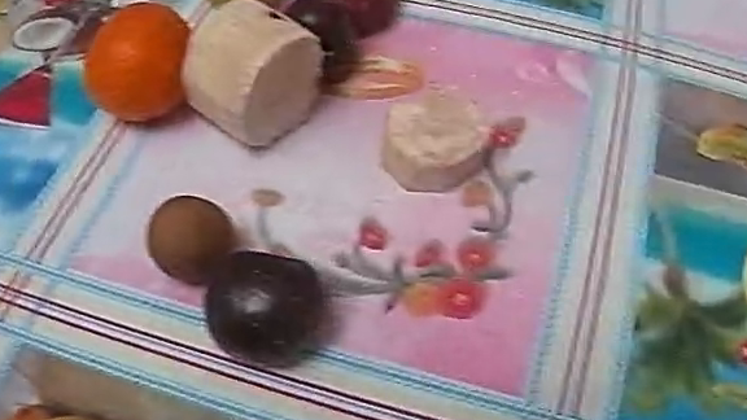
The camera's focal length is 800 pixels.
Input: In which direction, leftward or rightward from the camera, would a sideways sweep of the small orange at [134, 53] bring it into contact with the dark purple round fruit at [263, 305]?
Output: rightward
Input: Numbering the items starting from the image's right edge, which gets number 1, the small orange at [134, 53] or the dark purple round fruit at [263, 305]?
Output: the dark purple round fruit
